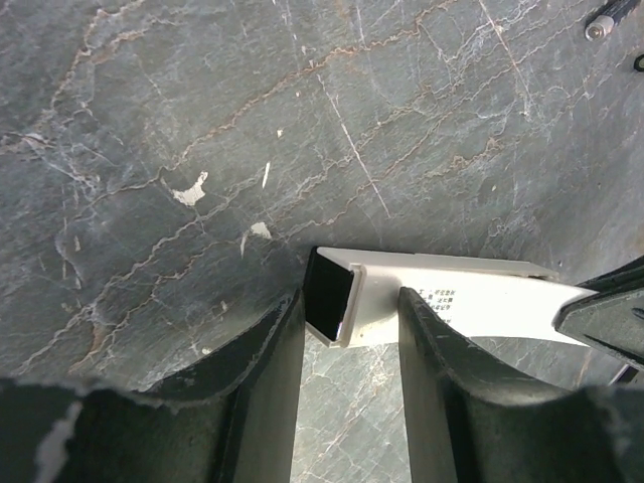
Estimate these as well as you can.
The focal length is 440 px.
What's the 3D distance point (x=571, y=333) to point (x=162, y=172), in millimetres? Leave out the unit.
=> 190
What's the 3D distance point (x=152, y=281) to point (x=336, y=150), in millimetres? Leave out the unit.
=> 69
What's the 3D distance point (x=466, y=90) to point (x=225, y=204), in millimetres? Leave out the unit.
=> 108
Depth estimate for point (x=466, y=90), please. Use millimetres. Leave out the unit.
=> 171
